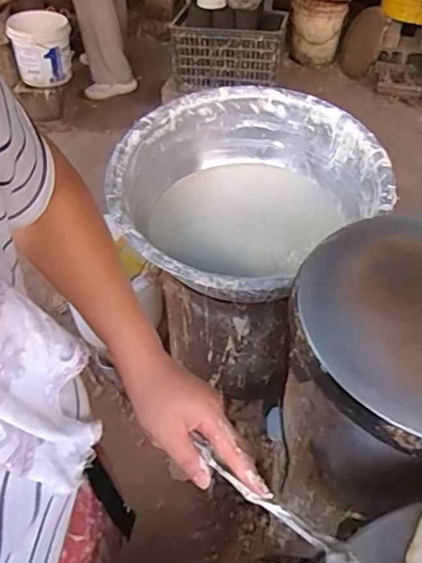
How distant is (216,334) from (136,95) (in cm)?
191.0

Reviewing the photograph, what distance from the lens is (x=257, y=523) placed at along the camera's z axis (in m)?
1.267

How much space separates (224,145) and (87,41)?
171.0 cm

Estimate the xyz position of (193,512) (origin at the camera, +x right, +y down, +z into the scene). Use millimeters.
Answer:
(-36, 543, 1308)

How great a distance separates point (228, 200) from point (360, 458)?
673mm

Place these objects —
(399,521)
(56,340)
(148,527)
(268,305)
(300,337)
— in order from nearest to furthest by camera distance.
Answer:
(56,340), (399,521), (300,337), (268,305), (148,527)

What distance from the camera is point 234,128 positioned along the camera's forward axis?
1.190 meters

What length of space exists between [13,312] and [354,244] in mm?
576

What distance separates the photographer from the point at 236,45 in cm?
213.5

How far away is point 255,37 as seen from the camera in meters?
2.075

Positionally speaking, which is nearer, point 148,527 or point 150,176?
point 150,176

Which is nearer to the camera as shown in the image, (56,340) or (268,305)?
(56,340)

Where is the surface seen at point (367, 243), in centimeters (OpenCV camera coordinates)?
(23.0, -5.7, 73.2)

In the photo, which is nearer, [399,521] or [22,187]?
[22,187]

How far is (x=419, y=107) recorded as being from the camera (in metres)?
2.574

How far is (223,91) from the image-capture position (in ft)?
3.733

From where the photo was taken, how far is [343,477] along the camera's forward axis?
0.711 metres

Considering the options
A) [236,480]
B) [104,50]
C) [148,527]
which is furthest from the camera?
[104,50]

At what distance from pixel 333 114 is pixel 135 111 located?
1.704 meters

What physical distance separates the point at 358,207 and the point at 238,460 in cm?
78.3

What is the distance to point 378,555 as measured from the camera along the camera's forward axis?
478 millimetres

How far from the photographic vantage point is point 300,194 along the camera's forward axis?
1.163 metres

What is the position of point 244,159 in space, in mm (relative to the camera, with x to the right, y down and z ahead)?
(84, -299, 1222)
